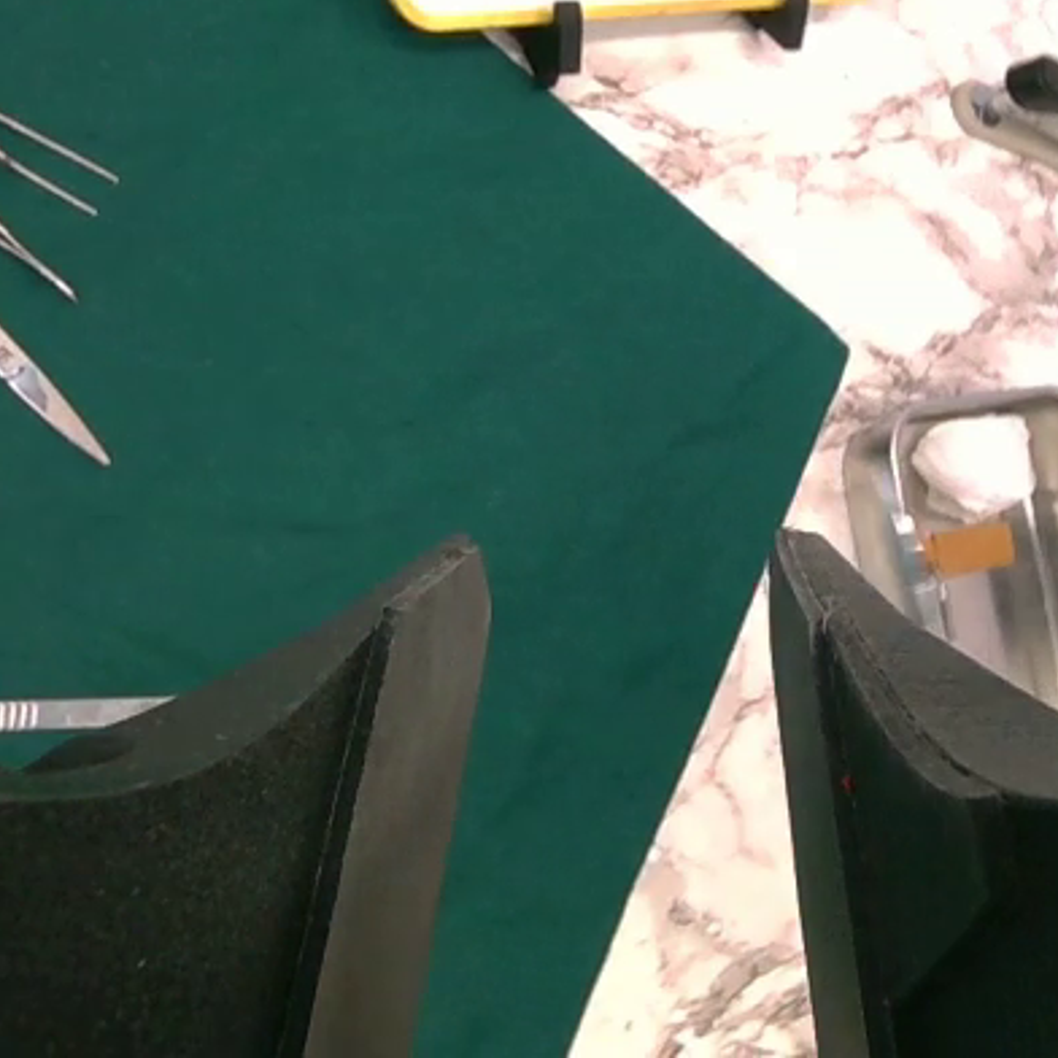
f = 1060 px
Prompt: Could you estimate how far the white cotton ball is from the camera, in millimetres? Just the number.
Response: 575

